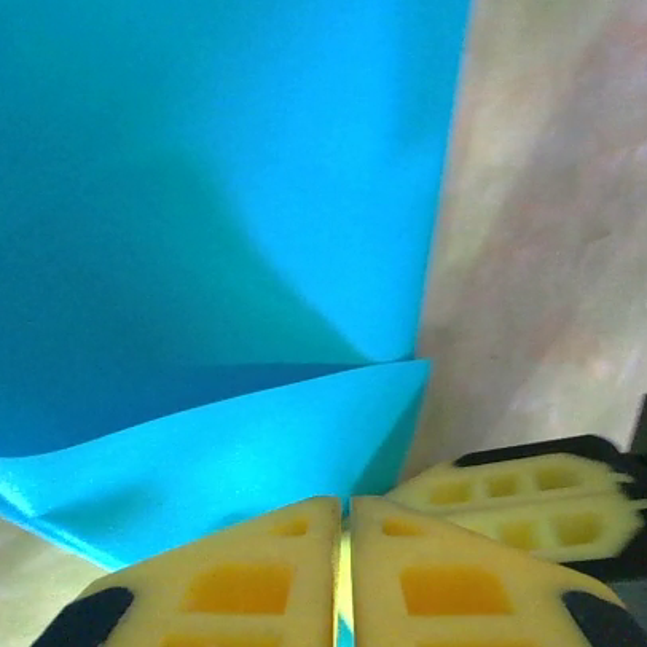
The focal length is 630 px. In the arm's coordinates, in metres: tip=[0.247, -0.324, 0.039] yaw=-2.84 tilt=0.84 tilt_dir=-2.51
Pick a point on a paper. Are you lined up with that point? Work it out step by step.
Paper: at (152, 134)
Spot straight below the gripper: (243, 432)
Offset right in the picture ≈ -0.013 m
Offset up in the picture ≈ 0.052 m
Picture right, in the arm's axes = (cos(yaw), sin(yaw)) = (cos(-2.84), sin(-2.84)) = (-0.955, -0.297)
Picture up, in the arm's axes = (-sin(yaw), cos(yaw)) = (0.297, -0.955)
Move = offset right · picture right + offset up · picture up = -0.013 · (-0.955, -0.297) + 0.052 · (0.297, -0.955) = (0.028, -0.046) m
New position = tip + move = (0.247, -0.324) + (0.028, -0.046) = (0.275, -0.370) m
Distance to move = √(0.028² + (-0.046)²) = 0.054 m
Lined up (within 0.02 m)? 0.054 ≥ 0.02, so no
